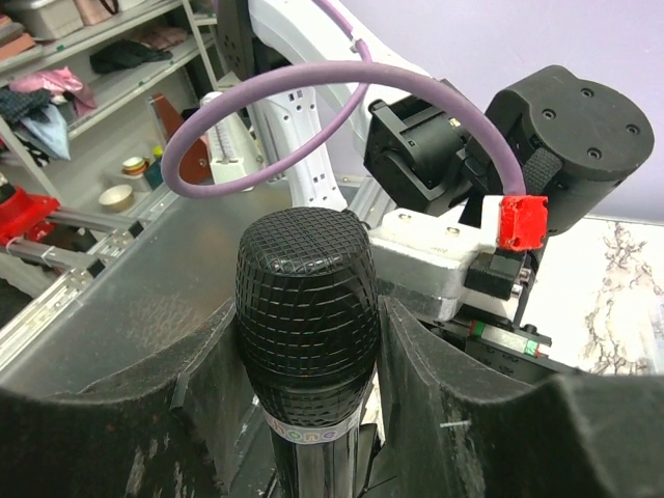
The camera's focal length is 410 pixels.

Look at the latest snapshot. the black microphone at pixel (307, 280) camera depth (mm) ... 100
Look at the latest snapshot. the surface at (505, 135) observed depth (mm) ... 204
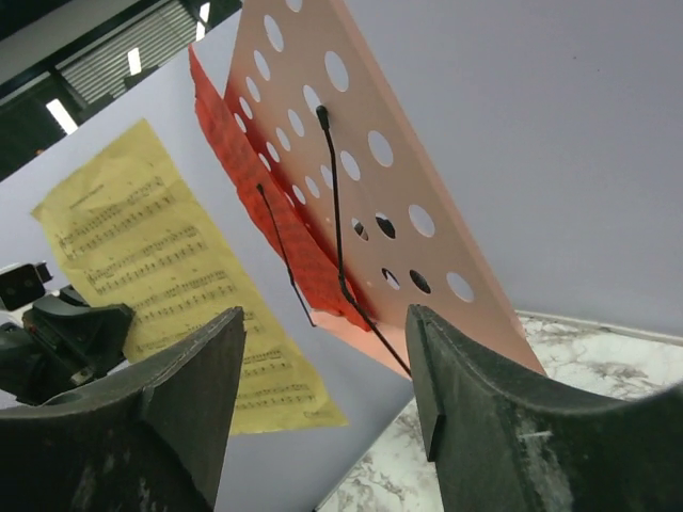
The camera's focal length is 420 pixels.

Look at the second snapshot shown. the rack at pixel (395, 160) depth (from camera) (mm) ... 215
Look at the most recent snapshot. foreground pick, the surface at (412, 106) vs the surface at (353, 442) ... surface at (412, 106)
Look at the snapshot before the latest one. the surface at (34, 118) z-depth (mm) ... 1507
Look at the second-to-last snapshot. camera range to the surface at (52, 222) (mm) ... 907
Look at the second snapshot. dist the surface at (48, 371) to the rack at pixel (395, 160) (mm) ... 476
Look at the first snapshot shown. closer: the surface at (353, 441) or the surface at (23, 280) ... surface at (353, 441)
